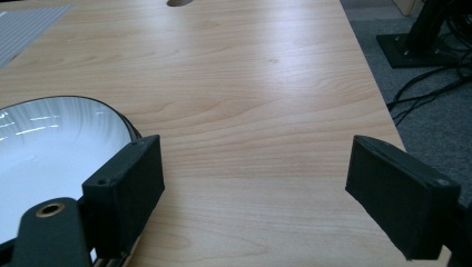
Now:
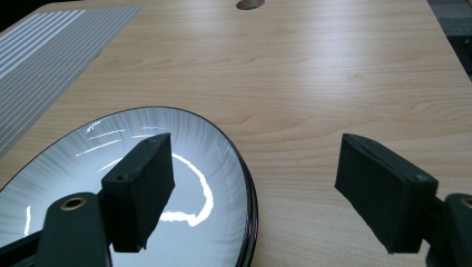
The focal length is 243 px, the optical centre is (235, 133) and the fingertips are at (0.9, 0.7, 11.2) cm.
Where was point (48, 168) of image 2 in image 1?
out of view
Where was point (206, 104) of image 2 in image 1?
[126, 96]
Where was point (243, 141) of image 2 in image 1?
[158, 128]
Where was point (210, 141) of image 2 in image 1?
[111, 128]
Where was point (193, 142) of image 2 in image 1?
[96, 131]
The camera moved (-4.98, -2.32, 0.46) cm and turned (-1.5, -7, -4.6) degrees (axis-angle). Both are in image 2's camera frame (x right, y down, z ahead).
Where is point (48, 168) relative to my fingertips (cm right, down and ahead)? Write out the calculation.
In image 1: out of view, so can't triangulate
Depth by eye ≈ 18.9 cm
Right of the camera ≈ -14.7 cm
Down from the camera ≈ 2.8 cm
From the fingertips = (right, down, depth) − fingertips = (-14.7, 2.8, 18.9) − (0.9, 0.7, 11.2) = (-15.6, 2.1, 7.7) cm
If I closed now, would that point be between the fingertips? no
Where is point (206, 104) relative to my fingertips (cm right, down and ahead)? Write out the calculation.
In image 1: (126, 96)
Lens distortion: small
With the camera's turn undone = (126, 96) rotated by (1.5, 7, 4.6) degrees = (163, 84)
Disparity in x = 163 − 206 = -43 px
Pixels from centre = 163 − 235 = -72 px
Depth = (focal length × move right − pixels from centre × move ahead) / disparity = (243 × (-4.98) − (-72) × 0.46) / (-43) = (-1210.14 − (-33.12)) / (-43) = -1177.02 / (-43) = 27.4 cm
Right of the camera = (x − centre x) × depth / focal length = (206 − 235) × 27.4 / 243 = -3.3 cm
Down from the camera = (y − centre y) × depth / focal length = (104 − 133) × 27.4 / 243 = -3.3 cm
From the fingertips = (right, down, depth) − fingertips = (-3.3, -3.3, 27.4) − (0.9, 0.7, 11.2) = (-4.2, -4.0, 16.2) cm
If I closed now, would that point be between the fingertips? no
